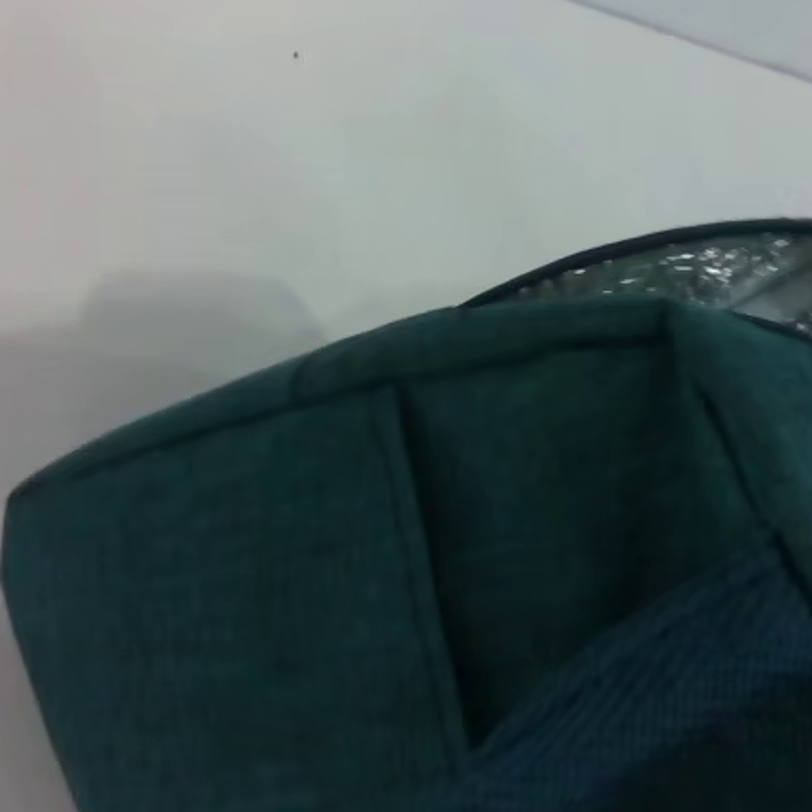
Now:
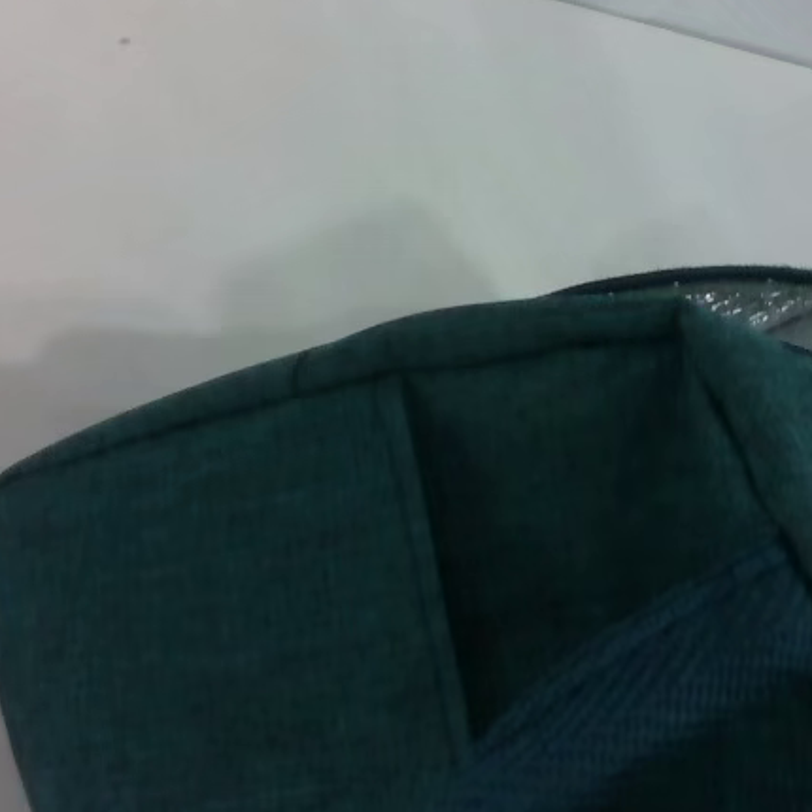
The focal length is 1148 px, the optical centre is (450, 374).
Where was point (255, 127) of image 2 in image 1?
[409, 139]
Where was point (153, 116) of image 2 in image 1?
[321, 122]
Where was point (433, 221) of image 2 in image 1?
[563, 240]
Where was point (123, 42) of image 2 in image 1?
[299, 53]
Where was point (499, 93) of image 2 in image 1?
[629, 125]
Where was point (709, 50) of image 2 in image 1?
out of view
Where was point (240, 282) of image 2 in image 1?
[389, 280]
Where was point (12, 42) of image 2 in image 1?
[205, 46]
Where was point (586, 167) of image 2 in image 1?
[707, 201]
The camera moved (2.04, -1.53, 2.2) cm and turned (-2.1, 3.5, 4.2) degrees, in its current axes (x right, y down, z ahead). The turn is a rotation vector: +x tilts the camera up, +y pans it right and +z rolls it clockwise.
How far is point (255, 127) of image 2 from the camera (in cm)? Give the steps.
Match in image 1: (409, 139)
Lens distortion: small
With the camera's turn undone = (409, 139) rotated by (2.1, -3.5, -4.2) degrees = (319, 100)
Parallax in x = 319 - 255 = 64 px
Pixels from centre = 319 - 450 = -131 px
Depth = (focal length · move right - pixels from centre · move ahead) / parallax = (1148 · 2.04 - (-131) · 2.2) / 64 = (2341.92 - (-288.2)) / 64 = 2630.12 / 64 = 41.1 cm
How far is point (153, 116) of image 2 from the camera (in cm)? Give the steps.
Match in image 1: (321, 122)
Lens distortion: small
With the camera's turn undone = (321, 122) rotated by (2.1, -3.5, -4.2) degrees = (228, 88)
Parallax in x = 228 - 153 = 75 px
Pixels from centre = 228 - 450 = -222 px
Depth = (focal length · move right - pixels from centre · move ahead) / parallax = (1148 · 2.04 - (-222) · 2.2) / 75 = (2341.92 - (-488.4)) / 75 = 2830.32 / 75 = 37.7 cm
